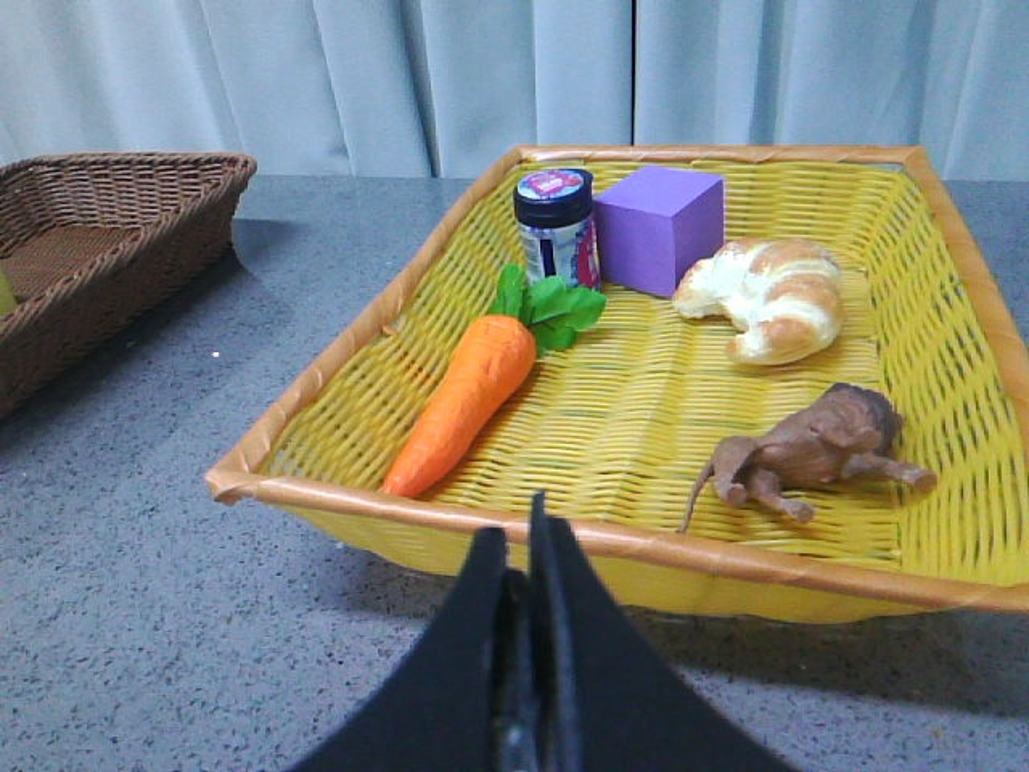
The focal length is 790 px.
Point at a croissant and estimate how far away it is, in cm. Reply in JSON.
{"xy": [764, 296], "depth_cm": 43.8}
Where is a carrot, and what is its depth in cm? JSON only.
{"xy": [468, 388], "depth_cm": 39.0}
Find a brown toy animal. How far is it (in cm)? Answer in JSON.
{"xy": [812, 452], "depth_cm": 33.7}
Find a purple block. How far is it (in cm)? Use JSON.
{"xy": [658, 230], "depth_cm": 48.6}
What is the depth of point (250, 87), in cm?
77.0
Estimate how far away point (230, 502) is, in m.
0.29
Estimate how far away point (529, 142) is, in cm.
75.1
